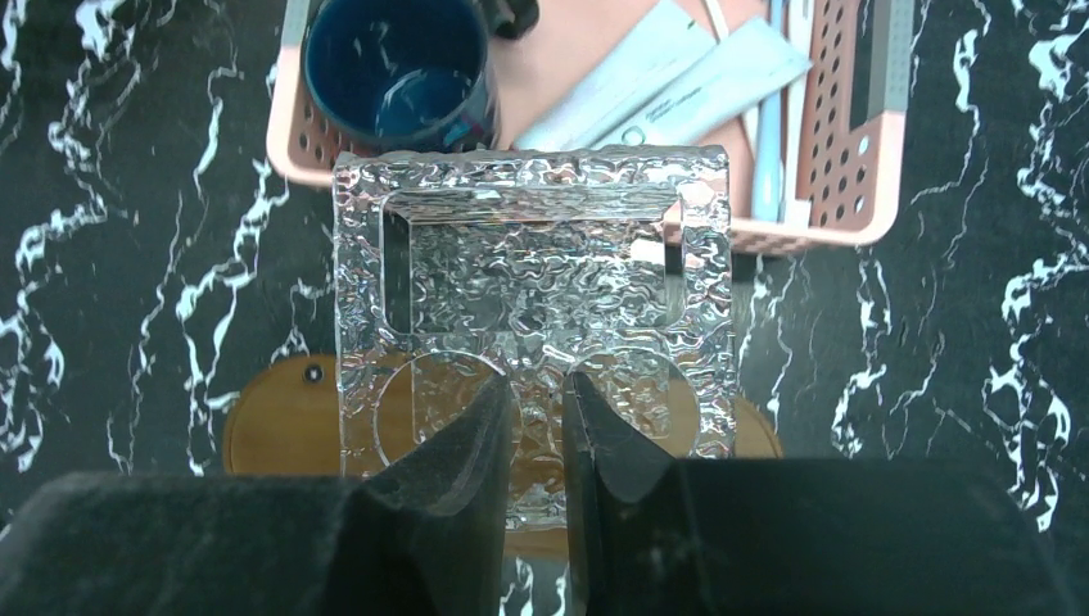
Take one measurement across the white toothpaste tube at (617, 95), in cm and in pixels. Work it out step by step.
Real span ≈ 3.5 cm
Endpoints: (593, 70), (633, 112)
Span in the image = √((633 − 593)² + (112 − 70)²) = 58 px
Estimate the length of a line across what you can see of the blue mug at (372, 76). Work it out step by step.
Real span ≈ 8.8 cm
Endpoints: (304, 76), (493, 76)
Span in the image = 493 − 304 = 189 px
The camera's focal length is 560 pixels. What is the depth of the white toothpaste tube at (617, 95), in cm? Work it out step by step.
Depth = focal length × real span ÷ span in the image = 560 × 3.5 ÷ 58 = 33.8 cm
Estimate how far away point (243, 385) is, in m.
0.335
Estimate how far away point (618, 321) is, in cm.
15.3
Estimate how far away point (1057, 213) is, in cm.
33.6
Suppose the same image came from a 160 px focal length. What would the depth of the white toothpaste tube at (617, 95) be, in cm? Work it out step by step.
Depth = focal length × real span ÷ span in the image = 160 × 3.5 ÷ 58 = 9.7 cm
